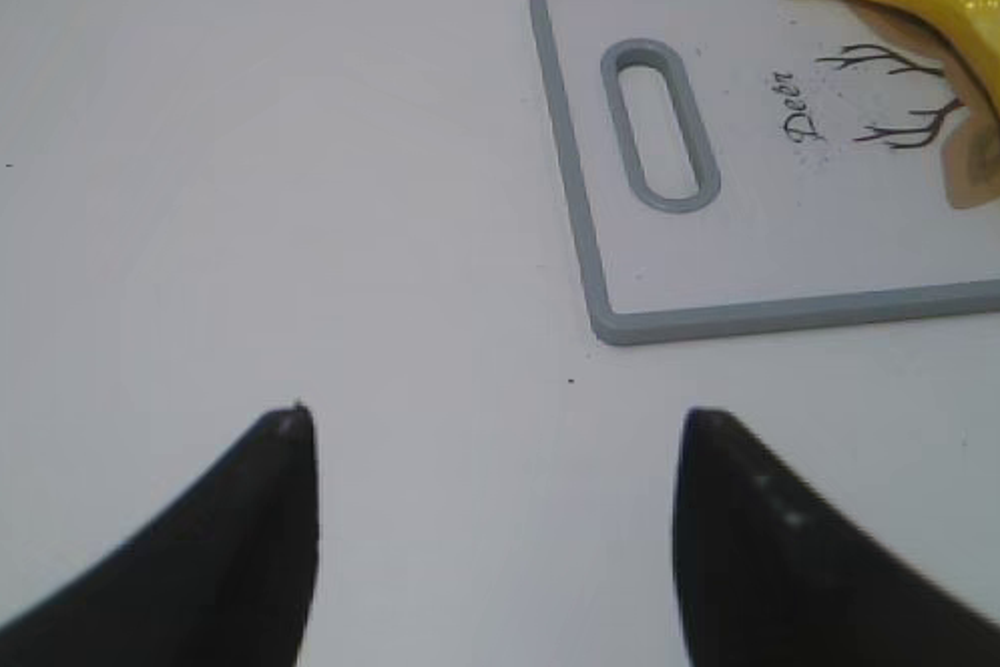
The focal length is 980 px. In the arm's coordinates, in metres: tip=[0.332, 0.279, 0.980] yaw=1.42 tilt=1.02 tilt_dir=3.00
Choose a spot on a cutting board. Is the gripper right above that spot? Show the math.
Cutting board: at (786, 161)
Going straight down, the gripper lands: below the picture
Error right in the picture ≈ 0.129 m
Error up in the picture ≈ 0.244 m
Picture right, in the arm's axes = (cos(yaw), sin(yaw)) = (cos(1.42), sin(1.42)) = (0.150, 0.989)
Picture up, in the arm's axes = (-sin(yaw), cos(yaw)) = (-0.989, 0.150)
Move = error right × picture right + error up × picture up = 0.129 × (0.150, 0.989) + 0.244 × (-0.989, 0.150) = (-0.222, 0.164) m
Target = tip + move = (0.332, 0.279) + (-0.222, 0.164) = (0.110, 0.443) m
Length of the move = √((-0.222)² + 0.164²) = 0.276 m
Lined up (within 0.02 m)? 0.276 ≥ 0.02, so no
